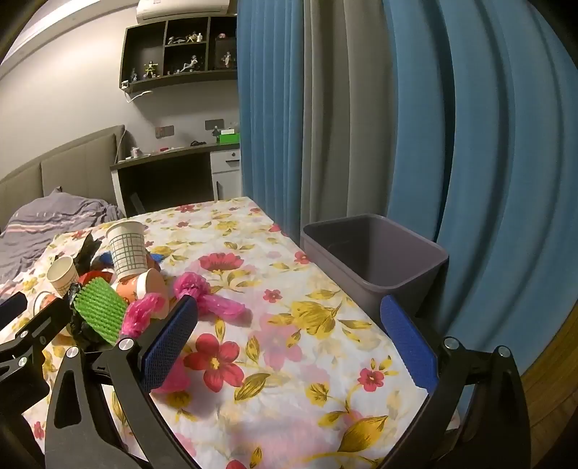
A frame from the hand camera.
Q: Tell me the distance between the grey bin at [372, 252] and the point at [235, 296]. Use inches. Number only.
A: 15
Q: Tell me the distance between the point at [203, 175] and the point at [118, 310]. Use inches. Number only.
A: 56
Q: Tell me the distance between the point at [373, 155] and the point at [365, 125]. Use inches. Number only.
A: 3
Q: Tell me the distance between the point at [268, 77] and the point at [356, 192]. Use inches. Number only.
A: 27
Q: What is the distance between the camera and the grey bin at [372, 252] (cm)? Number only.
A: 55
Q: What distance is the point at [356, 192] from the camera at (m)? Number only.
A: 0.54
